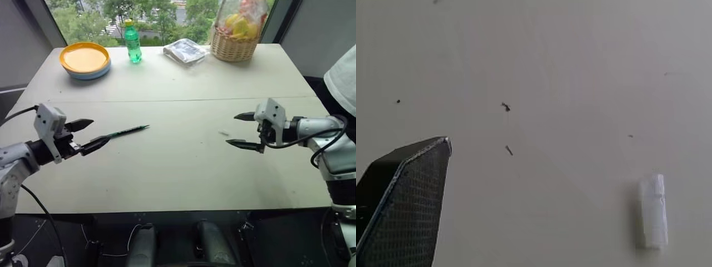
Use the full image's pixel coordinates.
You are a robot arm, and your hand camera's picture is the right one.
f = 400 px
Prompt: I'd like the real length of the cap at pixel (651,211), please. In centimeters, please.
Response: Maybe 3.2 cm.

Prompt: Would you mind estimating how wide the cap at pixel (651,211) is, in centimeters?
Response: Close to 1.0 cm.

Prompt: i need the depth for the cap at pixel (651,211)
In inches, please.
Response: About 6.8 in from the camera.

